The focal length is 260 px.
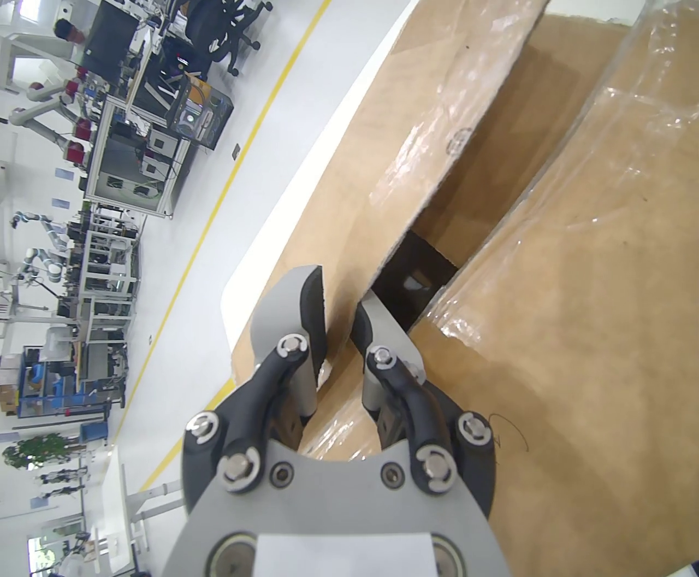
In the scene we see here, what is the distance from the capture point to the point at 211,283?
218.6 centimetres

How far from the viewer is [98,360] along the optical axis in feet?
13.47

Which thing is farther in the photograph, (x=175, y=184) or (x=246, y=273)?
(x=175, y=184)

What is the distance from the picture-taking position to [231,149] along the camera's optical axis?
2.16m

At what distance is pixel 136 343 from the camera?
151.88 inches

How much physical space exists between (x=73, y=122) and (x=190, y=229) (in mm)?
2042

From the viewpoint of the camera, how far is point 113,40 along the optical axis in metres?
2.07

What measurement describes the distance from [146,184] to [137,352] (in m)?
2.45

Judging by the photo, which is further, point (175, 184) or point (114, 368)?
point (114, 368)

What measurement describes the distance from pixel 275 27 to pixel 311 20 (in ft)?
1.74

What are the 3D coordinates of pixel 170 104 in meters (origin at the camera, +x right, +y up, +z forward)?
(-1.565, 1.712, 2.258)

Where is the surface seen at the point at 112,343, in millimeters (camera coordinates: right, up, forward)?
(-3975, -911, 4343)

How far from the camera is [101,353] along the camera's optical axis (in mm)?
4182

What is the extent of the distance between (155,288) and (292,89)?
305.7cm

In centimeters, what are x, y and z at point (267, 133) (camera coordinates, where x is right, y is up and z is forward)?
(-51.0, 110.2, 178.8)

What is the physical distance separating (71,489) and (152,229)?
189.64 inches

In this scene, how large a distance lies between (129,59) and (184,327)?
111.32 inches

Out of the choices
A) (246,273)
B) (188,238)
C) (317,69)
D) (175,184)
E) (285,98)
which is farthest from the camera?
(175,184)

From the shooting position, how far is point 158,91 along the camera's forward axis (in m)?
2.16

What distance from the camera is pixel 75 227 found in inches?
158.44

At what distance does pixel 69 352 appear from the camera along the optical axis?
3918 millimetres

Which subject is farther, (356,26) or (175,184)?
(175,184)

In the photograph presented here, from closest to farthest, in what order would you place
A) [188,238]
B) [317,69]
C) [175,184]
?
1. [317,69]
2. [188,238]
3. [175,184]
